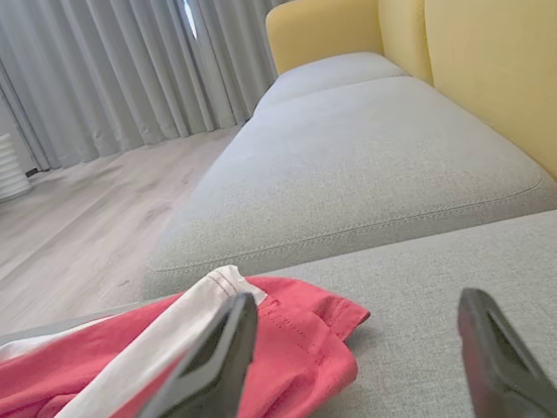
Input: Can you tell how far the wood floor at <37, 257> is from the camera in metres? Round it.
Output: The wood floor at <37, 257> has a depth from the camera of 2.0 m.
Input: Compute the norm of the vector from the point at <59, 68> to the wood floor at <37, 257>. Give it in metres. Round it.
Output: distance from the point at <59, 68> to the wood floor at <37, 257> is roughly 2.2 m
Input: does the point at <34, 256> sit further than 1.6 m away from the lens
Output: yes
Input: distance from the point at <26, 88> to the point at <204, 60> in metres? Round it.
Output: As the crow flies, the point at <26, 88> to the point at <204, 60> is 1.3 m.
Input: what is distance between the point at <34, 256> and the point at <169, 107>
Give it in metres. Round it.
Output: Measured in 3D, the distance from the point at <34, 256> to the point at <169, 107> is 2.0 m.
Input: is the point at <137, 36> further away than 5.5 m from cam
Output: no
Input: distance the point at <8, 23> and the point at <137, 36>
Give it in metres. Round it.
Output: The vector from the point at <8, 23> to the point at <137, 36> has a length of 0.9 m.
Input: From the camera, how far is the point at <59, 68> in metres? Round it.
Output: The distance between the lens and the point at <59, 68> is 3.8 m.
